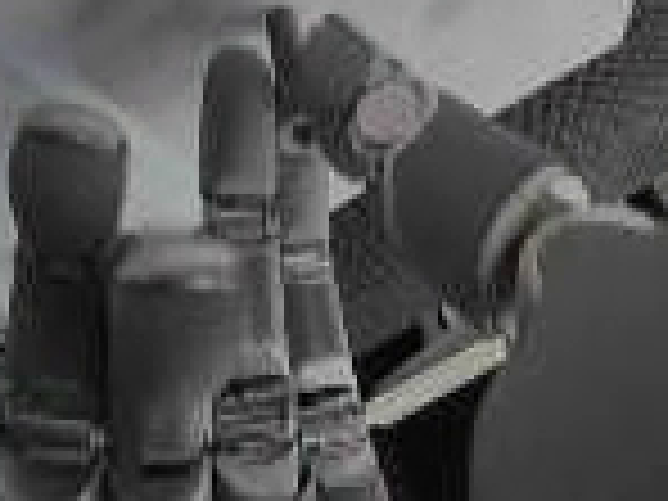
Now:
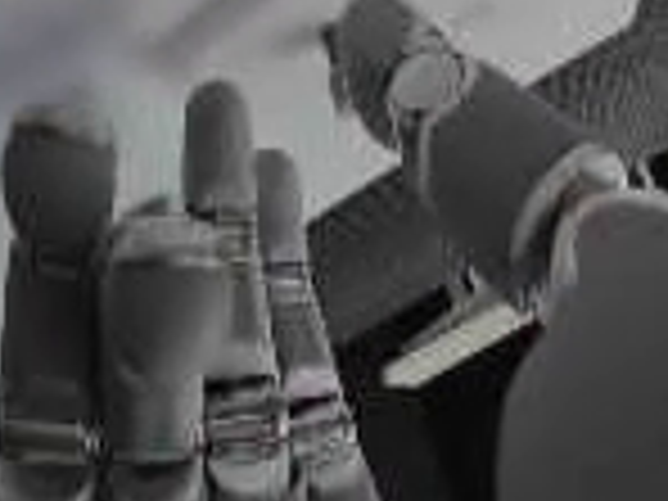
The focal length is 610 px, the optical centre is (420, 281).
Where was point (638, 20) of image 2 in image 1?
[626, 42]
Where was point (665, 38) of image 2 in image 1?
[656, 63]
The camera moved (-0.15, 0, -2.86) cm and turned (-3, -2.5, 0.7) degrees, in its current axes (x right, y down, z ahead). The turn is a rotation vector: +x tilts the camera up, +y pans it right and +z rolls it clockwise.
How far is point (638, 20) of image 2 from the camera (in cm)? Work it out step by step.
Match in image 1: (626, 42)
Lens distortion: too large to triangulate
Depth ≈ 28.9 cm
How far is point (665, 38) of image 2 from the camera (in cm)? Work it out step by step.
Match in image 1: (656, 63)
Lens distortion: too large to triangulate
Depth ≈ 33.1 cm
